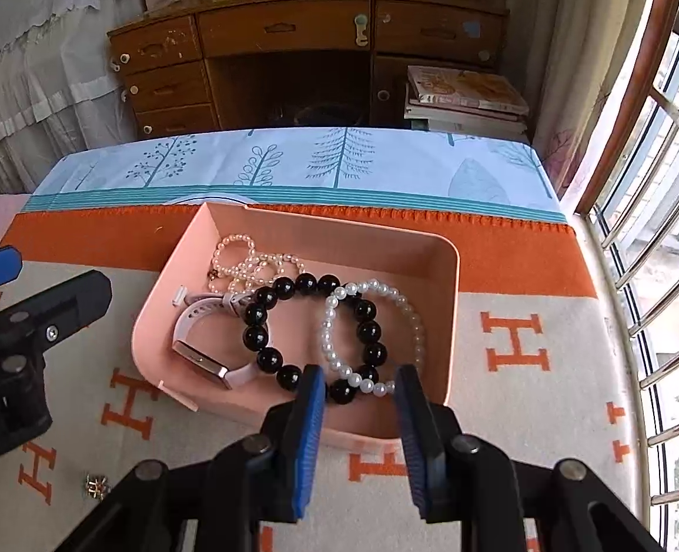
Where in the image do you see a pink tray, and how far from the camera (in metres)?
(334,230), 0.234 metres

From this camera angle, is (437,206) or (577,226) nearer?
(437,206)

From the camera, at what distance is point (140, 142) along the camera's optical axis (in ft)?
1.33

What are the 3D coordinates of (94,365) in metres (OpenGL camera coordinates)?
(-0.188, -0.067, -0.222)

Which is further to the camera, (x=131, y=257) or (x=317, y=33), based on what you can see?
(x=317, y=33)

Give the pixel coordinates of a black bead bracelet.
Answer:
[264,341]

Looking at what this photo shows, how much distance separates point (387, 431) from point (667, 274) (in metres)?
1.39

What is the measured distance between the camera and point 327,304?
0.22 meters

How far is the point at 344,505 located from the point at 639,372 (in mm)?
674

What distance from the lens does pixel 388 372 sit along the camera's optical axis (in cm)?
21.0

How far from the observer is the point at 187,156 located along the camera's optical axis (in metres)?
0.37

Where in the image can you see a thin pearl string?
(252,259)

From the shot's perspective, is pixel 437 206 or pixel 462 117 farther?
pixel 462 117

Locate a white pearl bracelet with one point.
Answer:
(402, 301)

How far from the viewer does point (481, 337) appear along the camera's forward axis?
224mm

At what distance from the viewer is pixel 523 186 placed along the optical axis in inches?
12.43

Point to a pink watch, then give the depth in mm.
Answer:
(202, 356), 198 mm

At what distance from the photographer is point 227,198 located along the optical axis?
31.9cm

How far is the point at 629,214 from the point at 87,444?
941 mm

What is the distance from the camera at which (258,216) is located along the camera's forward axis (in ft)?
0.79

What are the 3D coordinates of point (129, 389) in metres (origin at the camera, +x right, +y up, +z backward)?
(-0.148, -0.078, -0.211)

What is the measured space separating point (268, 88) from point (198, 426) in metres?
1.34
